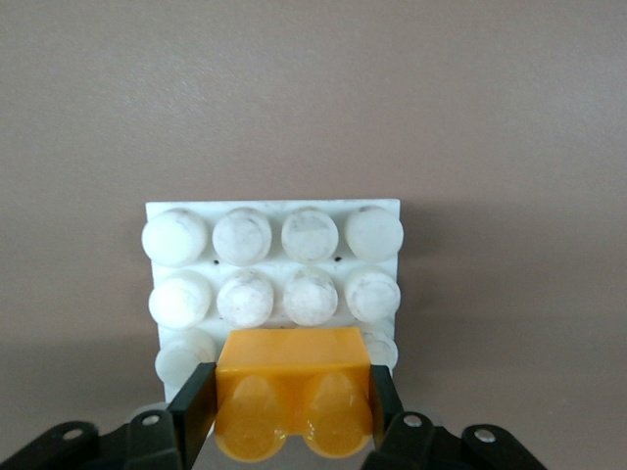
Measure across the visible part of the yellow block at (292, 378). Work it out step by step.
Actual size ≈ 4.6 cm
Endpoints: (291, 329), (294, 434)
Size in the image = √((294 − 291)² + (434 − 329)²) = 105 px
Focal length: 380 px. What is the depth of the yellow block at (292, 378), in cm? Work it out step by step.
Depth = focal length × actual size ÷ size in the image = 380 × 4.6 ÷ 105 = 16.6 cm
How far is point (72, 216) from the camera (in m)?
0.189
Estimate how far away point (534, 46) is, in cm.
18.9
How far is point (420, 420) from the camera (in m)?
0.111
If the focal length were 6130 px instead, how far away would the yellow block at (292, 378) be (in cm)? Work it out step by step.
Depth = focal length × actual size ÷ size in the image = 6130 × 4.6 ÷ 105 = 268.6 cm
